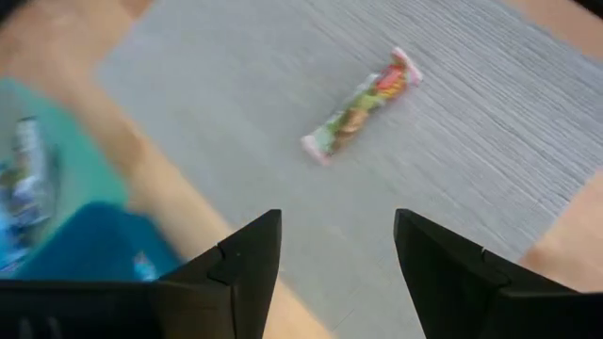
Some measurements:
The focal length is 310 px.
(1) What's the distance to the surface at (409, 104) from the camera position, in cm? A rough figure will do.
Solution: Approx. 31cm.
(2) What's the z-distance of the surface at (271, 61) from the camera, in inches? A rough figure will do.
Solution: Approx. 14in.
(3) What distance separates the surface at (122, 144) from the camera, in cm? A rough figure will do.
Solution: Approx. 36cm.
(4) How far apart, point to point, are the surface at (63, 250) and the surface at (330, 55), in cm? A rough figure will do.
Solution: Approx. 33cm.
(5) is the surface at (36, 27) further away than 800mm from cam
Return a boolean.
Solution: False
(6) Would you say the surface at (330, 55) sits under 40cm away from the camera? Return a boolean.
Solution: True
